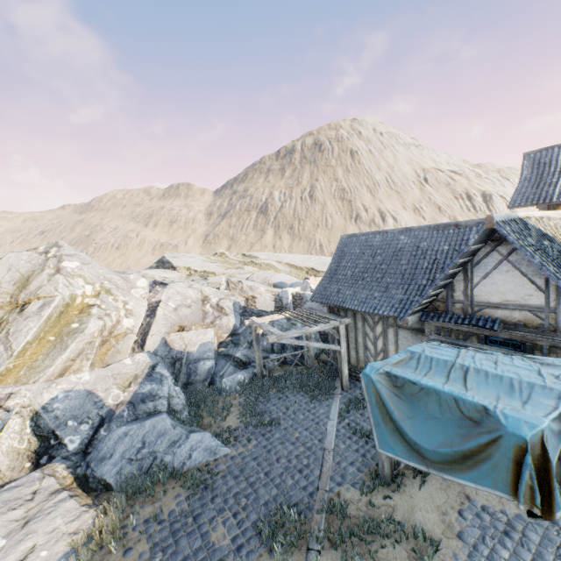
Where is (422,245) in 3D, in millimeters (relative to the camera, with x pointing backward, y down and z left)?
(-10766, -1329, -5467)

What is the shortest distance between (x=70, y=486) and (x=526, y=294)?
1315 cm

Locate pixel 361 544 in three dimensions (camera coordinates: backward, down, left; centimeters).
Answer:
(-578, 545, -167)

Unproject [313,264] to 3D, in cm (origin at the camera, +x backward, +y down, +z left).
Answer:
(-3119, -180, -365)

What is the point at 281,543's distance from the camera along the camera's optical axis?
5.94 m

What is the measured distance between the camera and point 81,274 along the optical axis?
1392 centimetres

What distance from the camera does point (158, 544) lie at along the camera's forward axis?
6180 millimetres

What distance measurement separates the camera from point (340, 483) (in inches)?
286

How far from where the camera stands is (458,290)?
8.36 meters

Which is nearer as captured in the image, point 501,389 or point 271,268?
point 501,389

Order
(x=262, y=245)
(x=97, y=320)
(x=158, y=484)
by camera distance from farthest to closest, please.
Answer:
1. (x=262, y=245)
2. (x=97, y=320)
3. (x=158, y=484)

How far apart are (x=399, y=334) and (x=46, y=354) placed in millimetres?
13633

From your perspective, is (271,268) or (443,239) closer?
(443,239)

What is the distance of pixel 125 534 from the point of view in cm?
649

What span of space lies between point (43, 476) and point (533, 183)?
77.0 ft

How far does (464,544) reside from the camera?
5.58 m

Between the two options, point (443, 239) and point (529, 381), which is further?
point (443, 239)

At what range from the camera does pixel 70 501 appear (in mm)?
7172

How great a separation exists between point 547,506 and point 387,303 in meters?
6.67

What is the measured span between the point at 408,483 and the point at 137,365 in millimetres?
10214

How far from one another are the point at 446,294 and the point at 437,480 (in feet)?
16.4

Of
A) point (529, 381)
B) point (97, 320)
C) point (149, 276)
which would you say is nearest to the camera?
point (529, 381)

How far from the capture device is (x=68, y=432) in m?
9.15
